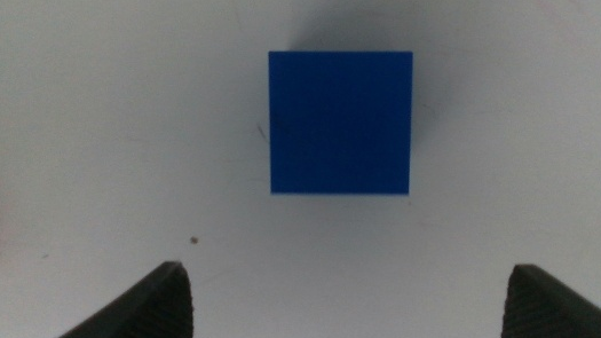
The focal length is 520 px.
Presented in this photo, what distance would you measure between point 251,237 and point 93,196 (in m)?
0.077

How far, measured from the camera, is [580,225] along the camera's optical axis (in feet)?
0.754

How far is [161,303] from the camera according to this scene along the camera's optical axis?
10.0cm

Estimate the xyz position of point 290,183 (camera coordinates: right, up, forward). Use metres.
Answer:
(-0.004, -0.005, 0.185)

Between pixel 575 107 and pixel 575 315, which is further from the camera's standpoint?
pixel 575 107

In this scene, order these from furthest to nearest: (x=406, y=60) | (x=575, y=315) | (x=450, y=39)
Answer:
(x=450, y=39), (x=406, y=60), (x=575, y=315)

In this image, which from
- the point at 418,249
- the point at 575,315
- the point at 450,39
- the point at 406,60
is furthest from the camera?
the point at 418,249

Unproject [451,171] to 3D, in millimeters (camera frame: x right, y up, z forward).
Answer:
(68, -1, 230)

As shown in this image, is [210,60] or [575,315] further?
[210,60]

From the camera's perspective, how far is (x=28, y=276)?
0.859ft

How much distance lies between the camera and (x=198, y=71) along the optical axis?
232 millimetres

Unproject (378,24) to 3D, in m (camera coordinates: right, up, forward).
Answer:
(0.033, 0.061, 0.219)

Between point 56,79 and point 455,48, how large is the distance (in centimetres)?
17.7

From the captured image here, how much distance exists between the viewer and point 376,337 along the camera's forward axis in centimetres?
25.3

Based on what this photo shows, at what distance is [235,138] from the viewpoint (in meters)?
0.237

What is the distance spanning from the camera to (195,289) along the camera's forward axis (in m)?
0.256

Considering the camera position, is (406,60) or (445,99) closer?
(406,60)

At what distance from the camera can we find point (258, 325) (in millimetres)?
258

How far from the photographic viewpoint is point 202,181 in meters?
0.243

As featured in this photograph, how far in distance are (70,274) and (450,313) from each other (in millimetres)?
185

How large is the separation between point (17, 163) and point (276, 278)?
133 millimetres

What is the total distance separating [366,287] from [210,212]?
0.271 ft

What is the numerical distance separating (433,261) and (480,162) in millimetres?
51
